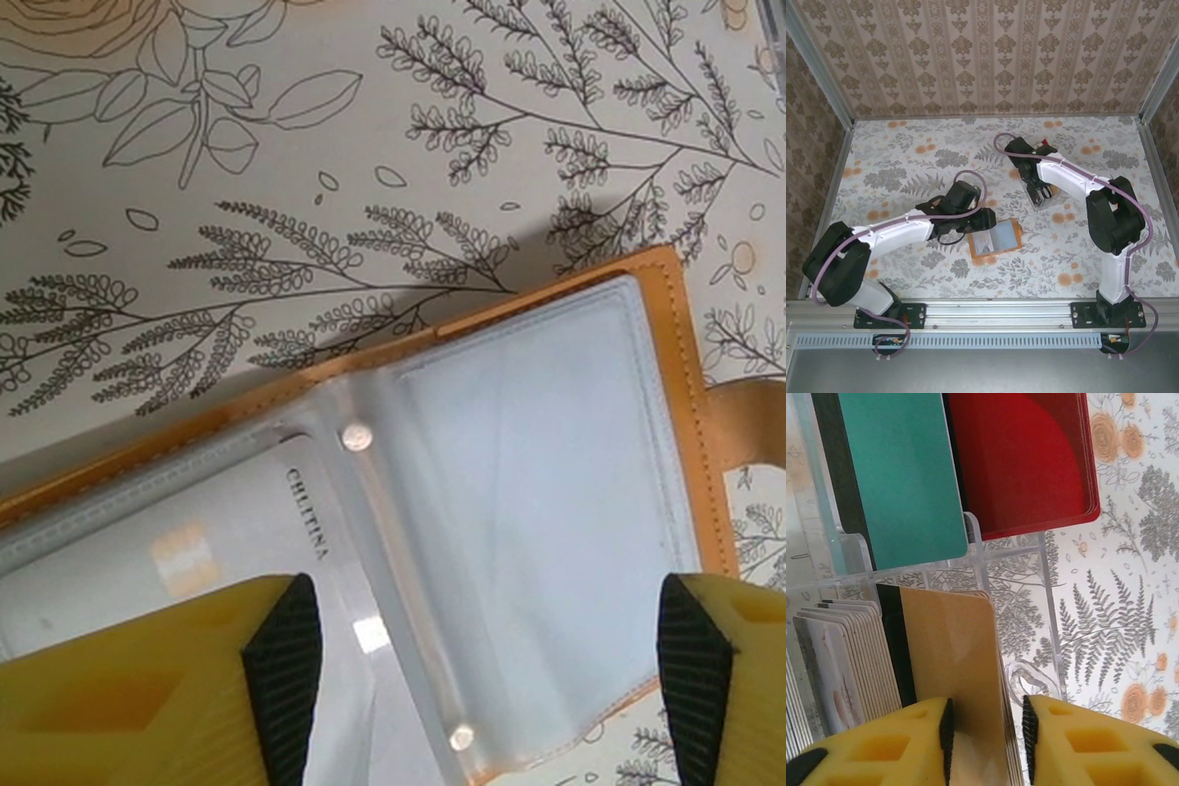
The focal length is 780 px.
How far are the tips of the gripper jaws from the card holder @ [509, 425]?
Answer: The gap between the jaw tips and the card holder @ [509, 425] is about 66 millimeters.
